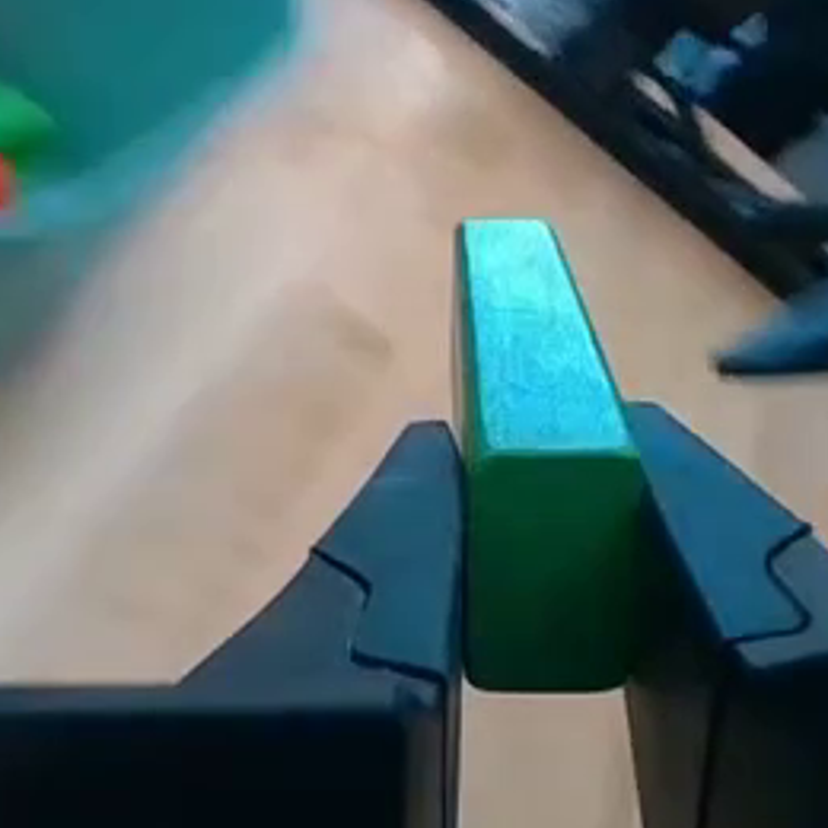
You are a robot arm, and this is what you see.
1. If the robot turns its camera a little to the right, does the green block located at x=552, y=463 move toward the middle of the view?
Yes
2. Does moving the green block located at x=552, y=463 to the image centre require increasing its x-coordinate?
No
